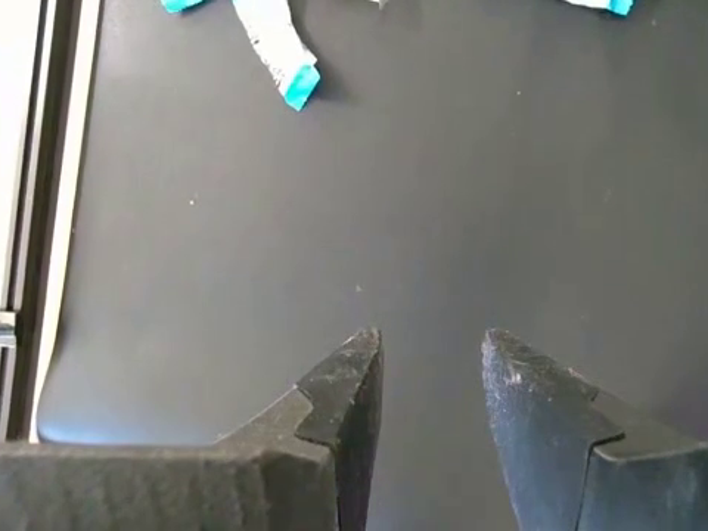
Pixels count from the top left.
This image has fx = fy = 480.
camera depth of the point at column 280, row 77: 30.4 centimeters
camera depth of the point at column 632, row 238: 26.0 centimeters
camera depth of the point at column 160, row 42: 34.2 centimeters
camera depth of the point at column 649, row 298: 25.8 centimeters
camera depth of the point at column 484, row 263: 28.5 centimeters
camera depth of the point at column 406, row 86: 29.3 centimeters
